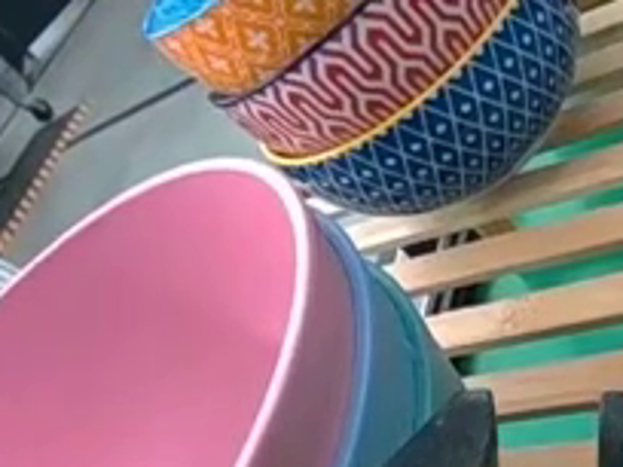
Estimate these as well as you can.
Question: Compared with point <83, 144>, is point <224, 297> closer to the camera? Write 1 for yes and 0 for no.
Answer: 1

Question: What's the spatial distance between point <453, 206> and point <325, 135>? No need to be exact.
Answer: They're about 6 centimetres apart.

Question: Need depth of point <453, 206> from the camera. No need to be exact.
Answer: Around 33 centimetres.

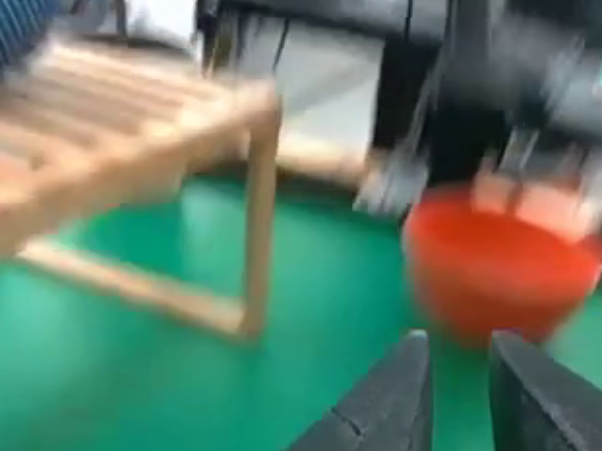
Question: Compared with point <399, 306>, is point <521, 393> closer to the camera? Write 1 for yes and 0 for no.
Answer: 1

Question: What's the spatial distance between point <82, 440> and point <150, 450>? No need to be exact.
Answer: They're about 4 centimetres apart.

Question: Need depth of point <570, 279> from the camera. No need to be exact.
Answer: Around 45 centimetres.

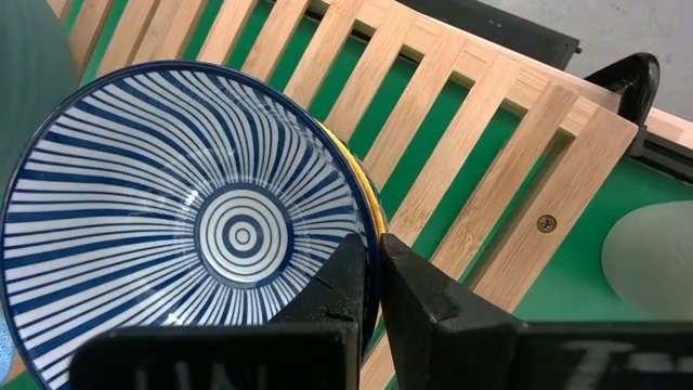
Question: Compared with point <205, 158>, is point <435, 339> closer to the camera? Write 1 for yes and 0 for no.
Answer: 1

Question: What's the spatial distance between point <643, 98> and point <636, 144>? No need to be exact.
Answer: They're about 3 centimetres apart.

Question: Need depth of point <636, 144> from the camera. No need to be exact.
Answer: Around 27 centimetres.

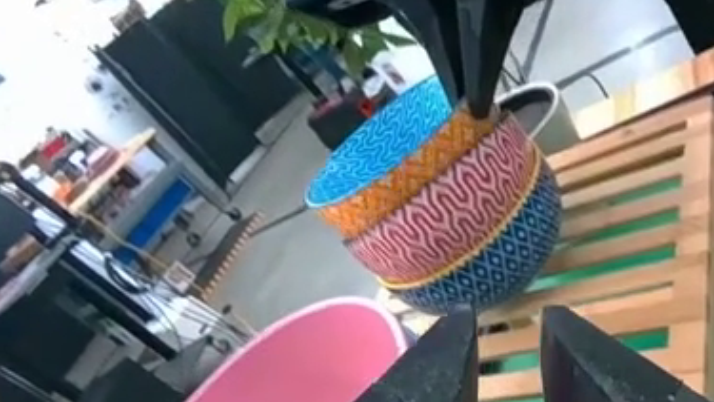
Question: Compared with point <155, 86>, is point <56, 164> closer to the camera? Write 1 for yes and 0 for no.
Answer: 1

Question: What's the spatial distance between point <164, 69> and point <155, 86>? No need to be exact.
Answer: They're about 17 centimetres apart.

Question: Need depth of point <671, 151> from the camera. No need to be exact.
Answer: Around 35 centimetres.

